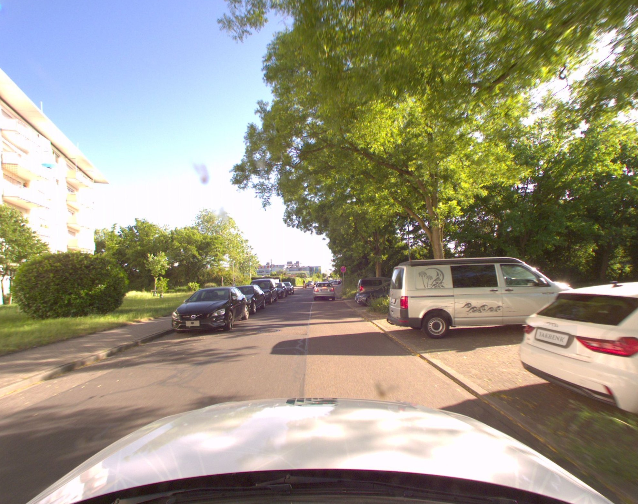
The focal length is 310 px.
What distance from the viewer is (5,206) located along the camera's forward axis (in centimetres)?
2280

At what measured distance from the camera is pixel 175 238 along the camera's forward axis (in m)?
51.1

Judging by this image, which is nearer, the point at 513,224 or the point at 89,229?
the point at 513,224

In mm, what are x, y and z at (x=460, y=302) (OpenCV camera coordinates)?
(3579, 1283, 8021)

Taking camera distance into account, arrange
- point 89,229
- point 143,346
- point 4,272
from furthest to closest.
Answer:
point 89,229
point 4,272
point 143,346

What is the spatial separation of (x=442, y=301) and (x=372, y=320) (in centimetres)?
421

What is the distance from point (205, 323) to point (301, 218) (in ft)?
62.7

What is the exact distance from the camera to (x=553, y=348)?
12.2 ft

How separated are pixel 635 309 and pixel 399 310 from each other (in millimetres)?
5232

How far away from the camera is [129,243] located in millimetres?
51118

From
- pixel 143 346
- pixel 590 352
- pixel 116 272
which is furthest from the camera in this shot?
pixel 116 272

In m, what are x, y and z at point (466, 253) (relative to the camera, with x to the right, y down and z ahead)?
(16.27, 0.23, 35.46)

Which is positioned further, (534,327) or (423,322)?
(423,322)

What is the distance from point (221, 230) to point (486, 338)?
54769 mm

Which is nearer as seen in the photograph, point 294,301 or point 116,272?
point 116,272

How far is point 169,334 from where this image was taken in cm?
975

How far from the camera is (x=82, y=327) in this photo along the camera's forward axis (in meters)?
9.54

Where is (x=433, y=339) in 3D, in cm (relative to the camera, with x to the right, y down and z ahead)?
(286, 217, 780)

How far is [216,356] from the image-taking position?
6361mm

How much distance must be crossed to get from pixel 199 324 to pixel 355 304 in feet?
39.0

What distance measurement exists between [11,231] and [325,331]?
2530cm

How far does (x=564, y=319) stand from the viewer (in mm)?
3663

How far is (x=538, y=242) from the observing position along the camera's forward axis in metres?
29.2
